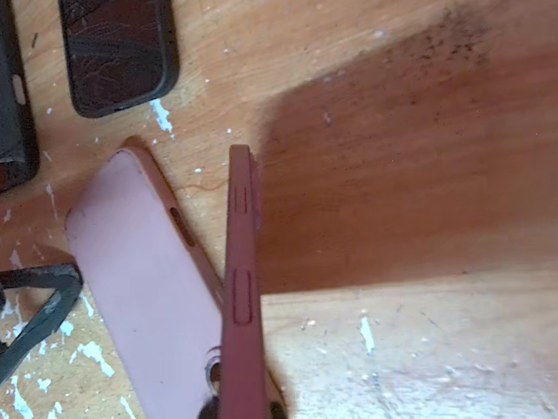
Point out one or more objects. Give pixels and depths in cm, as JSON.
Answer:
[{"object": "phone", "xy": [244, 270], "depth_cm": 9.8}]

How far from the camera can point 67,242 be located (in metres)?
0.263

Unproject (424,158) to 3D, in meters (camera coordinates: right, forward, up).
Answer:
(0.051, 0.163, 0.018)

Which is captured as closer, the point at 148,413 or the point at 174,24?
the point at 174,24

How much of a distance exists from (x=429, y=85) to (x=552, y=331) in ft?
0.277

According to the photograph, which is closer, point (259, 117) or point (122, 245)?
point (259, 117)

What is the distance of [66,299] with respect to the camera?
0.257m

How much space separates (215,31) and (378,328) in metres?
0.139

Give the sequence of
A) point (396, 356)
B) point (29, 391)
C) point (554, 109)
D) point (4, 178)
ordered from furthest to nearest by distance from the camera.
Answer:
1. point (29, 391)
2. point (4, 178)
3. point (396, 356)
4. point (554, 109)

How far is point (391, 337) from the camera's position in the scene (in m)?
0.176

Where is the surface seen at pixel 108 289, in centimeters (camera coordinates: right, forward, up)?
(-9.2, 23.4, -4.0)

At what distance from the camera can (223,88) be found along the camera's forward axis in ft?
0.657

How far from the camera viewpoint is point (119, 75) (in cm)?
21.7

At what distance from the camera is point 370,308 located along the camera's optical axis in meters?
0.178

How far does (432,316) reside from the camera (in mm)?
168

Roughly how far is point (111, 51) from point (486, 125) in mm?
177

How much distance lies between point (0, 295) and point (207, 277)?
0.085 m

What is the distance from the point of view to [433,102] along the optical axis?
0.160 m
